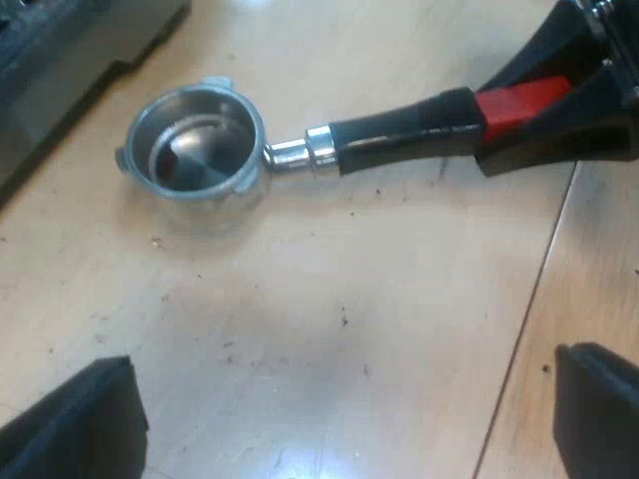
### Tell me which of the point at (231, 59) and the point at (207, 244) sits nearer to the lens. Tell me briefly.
The point at (207, 244) is closest.

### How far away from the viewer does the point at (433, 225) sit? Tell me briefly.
Depth: 33.1 cm.

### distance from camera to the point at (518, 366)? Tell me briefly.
Maybe 29.6 cm.

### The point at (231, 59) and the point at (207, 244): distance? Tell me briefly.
~12.8 cm

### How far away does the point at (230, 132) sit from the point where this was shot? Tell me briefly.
The point at (230, 132) sits about 29.9 cm away.

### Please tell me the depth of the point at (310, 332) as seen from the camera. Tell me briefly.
I'd say 29.0 cm.

